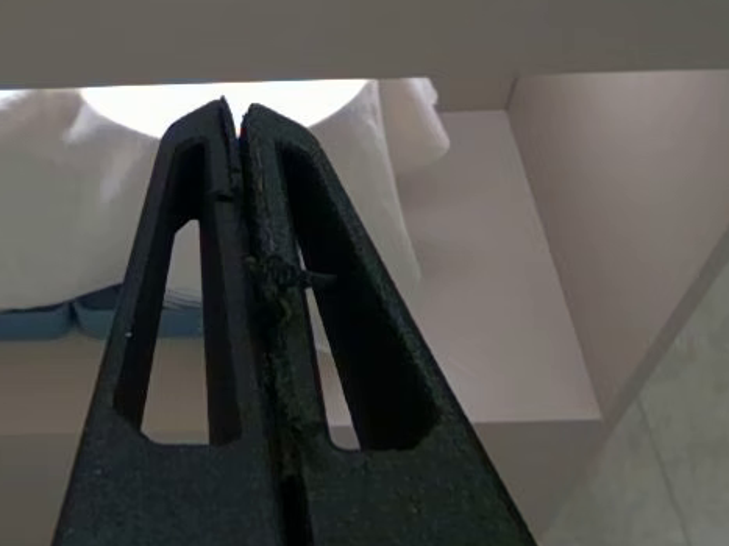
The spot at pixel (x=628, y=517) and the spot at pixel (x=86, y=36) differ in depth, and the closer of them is the spot at pixel (x=86, y=36).
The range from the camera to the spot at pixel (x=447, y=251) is 38 inches.
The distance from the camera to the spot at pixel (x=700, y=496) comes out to 52 inches.
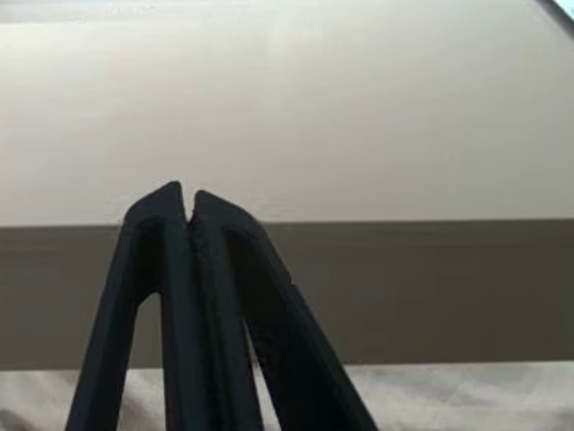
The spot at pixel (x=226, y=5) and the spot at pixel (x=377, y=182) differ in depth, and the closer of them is the spot at pixel (x=377, y=182).
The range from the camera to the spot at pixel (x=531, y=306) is 20 inches.
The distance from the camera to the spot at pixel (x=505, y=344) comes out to 20 inches.
